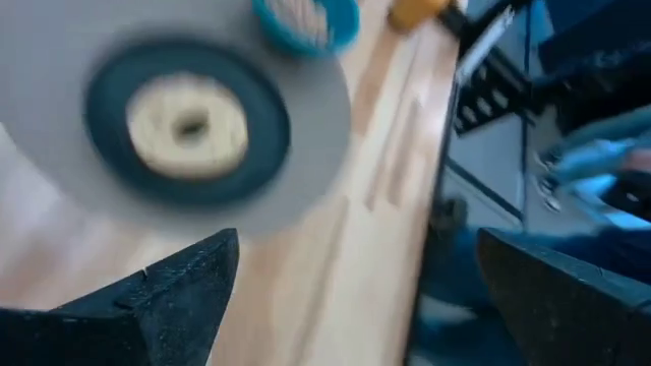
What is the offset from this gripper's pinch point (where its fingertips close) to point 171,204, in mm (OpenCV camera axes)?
(-158, -2, 199)

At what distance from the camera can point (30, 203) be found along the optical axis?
0.269 metres

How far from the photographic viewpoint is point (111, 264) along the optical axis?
28.5cm

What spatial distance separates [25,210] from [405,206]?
424 mm

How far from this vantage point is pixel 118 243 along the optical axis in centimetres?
29.2

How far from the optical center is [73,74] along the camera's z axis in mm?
307

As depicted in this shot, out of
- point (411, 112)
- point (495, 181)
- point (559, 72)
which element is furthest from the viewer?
point (495, 181)

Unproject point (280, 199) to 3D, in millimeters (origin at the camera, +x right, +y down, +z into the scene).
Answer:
(-56, 15, 384)

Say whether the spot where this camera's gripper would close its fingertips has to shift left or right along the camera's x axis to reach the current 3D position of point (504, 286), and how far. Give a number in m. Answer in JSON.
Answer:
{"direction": "right", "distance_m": 0.040}

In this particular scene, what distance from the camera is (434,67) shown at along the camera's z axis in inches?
24.91

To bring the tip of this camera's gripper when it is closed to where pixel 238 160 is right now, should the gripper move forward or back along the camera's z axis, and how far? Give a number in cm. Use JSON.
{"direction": "forward", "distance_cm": 23.9}

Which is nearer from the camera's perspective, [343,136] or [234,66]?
[234,66]

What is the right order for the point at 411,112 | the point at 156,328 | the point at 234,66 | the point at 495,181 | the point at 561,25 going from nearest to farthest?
the point at 156,328 < the point at 234,66 < the point at 411,112 < the point at 495,181 < the point at 561,25

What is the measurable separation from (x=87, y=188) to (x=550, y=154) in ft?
10.910

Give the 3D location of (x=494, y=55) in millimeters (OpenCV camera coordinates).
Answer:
(375, -296, 738)

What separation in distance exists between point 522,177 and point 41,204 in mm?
2859

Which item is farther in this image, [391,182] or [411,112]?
[411,112]

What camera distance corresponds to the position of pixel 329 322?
37.8 cm

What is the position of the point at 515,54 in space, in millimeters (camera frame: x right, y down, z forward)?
(1721, -1219, 3010)

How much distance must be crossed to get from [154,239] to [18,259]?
95 millimetres

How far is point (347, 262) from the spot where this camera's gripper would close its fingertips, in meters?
0.311

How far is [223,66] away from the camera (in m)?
0.372

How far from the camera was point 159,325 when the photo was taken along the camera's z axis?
0.065 m

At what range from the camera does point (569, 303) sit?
2.80 inches

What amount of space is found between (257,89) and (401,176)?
9.70 inches

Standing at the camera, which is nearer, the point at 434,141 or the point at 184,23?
the point at 184,23

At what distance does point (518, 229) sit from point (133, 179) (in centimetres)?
255.0
